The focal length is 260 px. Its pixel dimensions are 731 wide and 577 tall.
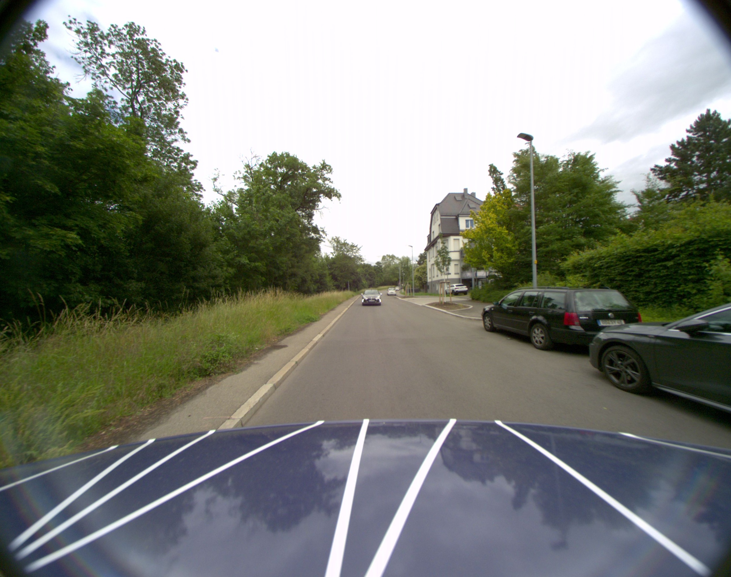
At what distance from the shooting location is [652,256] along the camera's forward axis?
7.39m

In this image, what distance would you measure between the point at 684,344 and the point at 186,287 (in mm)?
17499

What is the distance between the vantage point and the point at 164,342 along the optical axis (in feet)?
13.7

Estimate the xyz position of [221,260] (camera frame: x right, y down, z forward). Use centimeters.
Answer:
(-945, -197, 1663)

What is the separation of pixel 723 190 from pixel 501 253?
44.9ft

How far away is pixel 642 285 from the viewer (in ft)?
25.3

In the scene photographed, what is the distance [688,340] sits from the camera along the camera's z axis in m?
2.81

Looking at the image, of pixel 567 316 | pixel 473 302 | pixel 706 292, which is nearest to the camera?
pixel 567 316

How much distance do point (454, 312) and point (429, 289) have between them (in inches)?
1504

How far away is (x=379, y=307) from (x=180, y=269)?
1334 centimetres

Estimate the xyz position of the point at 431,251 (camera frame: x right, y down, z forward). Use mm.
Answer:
(11963, -7279, 47211)

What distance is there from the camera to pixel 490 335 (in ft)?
27.2

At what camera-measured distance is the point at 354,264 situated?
191 feet

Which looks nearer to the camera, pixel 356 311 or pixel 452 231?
pixel 356 311

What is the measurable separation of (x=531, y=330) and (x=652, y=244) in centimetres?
500

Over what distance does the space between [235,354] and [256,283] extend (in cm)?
1798

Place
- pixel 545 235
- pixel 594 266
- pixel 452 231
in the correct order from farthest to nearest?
pixel 452 231
pixel 545 235
pixel 594 266

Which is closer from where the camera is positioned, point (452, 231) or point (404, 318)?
point (404, 318)

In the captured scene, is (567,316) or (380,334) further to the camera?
(380,334)

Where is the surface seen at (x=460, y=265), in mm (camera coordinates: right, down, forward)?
(14005, -3921, 38583)

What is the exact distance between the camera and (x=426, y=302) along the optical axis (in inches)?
982

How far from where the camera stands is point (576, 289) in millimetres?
9512

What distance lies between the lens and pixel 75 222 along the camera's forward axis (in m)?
7.44
